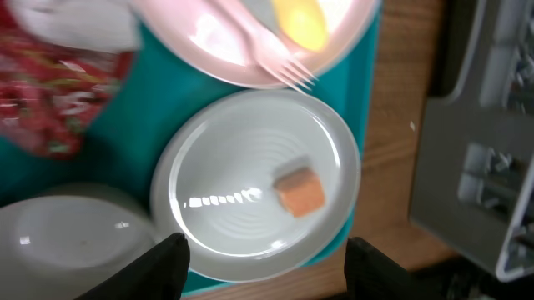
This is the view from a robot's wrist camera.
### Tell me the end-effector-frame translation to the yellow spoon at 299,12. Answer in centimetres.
Right 2.4 centimetres, then up 7.6 centimetres, then forward 15.4 centimetres.

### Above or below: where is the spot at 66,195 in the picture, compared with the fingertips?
Above.

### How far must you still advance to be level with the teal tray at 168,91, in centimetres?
12.6 centimetres.

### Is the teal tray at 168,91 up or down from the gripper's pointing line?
Up.

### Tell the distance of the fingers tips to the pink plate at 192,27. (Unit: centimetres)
15.2 centimetres.

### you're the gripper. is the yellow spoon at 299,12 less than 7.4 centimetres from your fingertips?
No.

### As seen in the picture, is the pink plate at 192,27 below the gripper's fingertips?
No.

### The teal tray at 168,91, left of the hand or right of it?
Left.

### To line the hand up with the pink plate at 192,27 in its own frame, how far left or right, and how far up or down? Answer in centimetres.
Left 5.0 centimetres, then up 6.7 centimetres.

